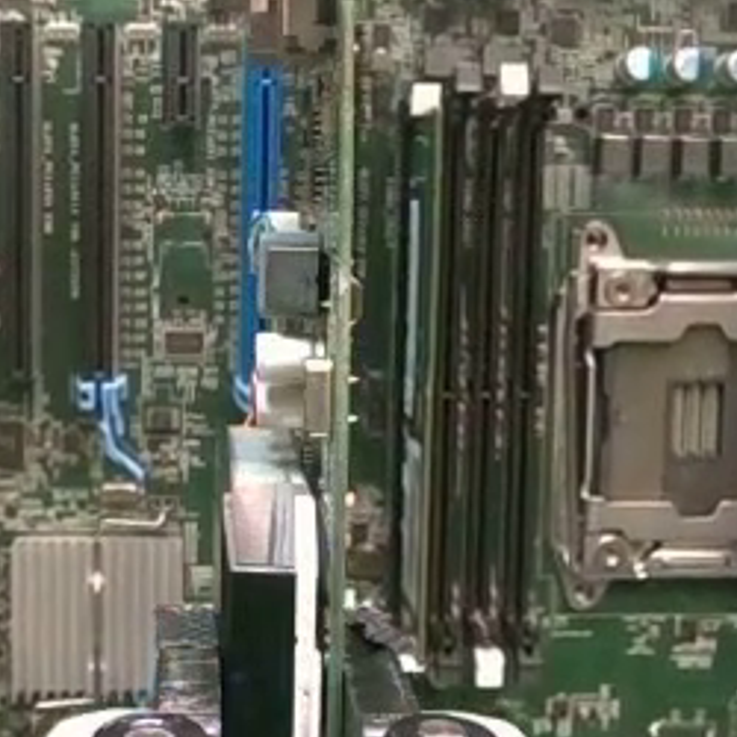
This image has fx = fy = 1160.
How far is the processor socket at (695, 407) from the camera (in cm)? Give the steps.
Physical span: about 8.2 cm
Endpoints: (693, 575), (697, 262)
Span in pixels = sqrt((697 - 693)^2 + (575 - 262)^2) = 313 px
Distance = focal length * physical span / span in pixels = 1160 * 8.2 / 313 = 30.4 cm
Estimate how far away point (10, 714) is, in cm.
30.8
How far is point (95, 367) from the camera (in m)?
0.30
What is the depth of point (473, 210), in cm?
29.9
